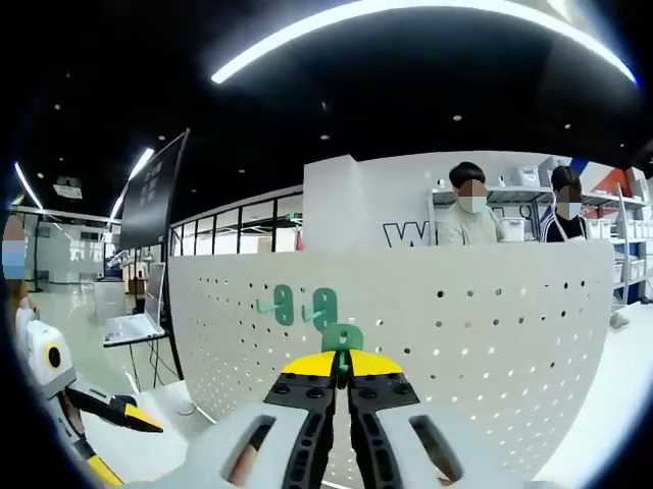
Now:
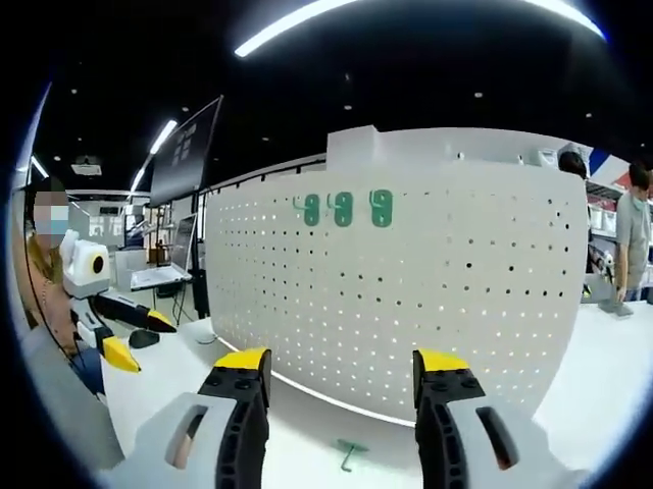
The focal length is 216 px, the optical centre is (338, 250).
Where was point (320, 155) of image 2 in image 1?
[297, 187]
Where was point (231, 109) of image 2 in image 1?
[207, 139]
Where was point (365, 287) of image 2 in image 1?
hidden
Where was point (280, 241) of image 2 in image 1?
[249, 335]
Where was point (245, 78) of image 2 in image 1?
[222, 107]
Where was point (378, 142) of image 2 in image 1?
[355, 172]
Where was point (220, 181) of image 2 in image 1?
[197, 213]
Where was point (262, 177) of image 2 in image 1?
[240, 210]
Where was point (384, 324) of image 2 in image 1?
hidden
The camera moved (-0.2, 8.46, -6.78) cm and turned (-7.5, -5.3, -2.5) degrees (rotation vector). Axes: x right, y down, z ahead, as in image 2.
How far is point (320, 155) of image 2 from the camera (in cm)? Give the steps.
Same point in image 1: (297, 187)
Lens distortion: too large to triangulate
Depth by eye: about 353.6 cm
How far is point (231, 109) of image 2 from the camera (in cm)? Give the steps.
Same point in image 1: (207, 139)
Lens distortion: too large to triangulate
Depth by eye: about 233.2 cm
